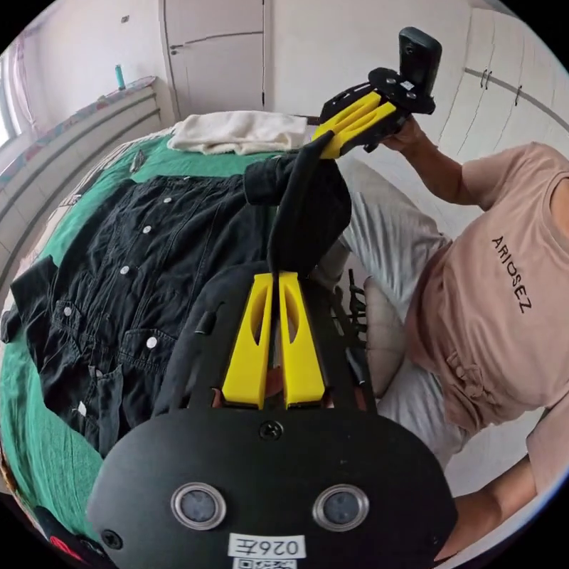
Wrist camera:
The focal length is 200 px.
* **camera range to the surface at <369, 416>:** 2.0 inches
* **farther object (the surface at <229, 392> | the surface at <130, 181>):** the surface at <130, 181>
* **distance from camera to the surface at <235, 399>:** 2.4 inches
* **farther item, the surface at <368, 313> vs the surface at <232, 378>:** the surface at <368, 313>
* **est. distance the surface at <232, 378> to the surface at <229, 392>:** 0.2 inches
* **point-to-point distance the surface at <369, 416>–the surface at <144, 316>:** 14.1 inches
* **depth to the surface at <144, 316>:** 11.4 inches
